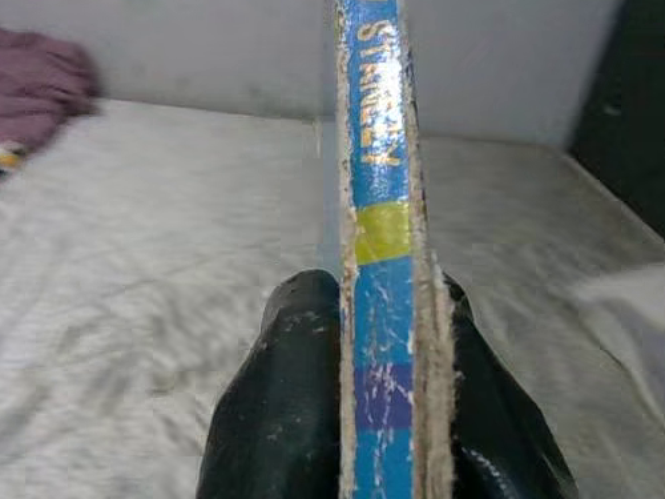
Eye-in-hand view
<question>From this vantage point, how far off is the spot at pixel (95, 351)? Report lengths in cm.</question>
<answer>60.1 centimeters.</answer>
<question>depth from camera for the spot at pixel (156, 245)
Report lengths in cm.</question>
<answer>80.5 centimeters.</answer>
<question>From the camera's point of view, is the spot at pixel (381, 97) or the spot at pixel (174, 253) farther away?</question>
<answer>The spot at pixel (174, 253).</answer>
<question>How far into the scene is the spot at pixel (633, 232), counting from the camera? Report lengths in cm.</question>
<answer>104.4 centimeters.</answer>
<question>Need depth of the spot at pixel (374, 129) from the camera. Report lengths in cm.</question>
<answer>7.2 centimeters.</answer>
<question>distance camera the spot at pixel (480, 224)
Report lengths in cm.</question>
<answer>99.2 centimeters.</answer>
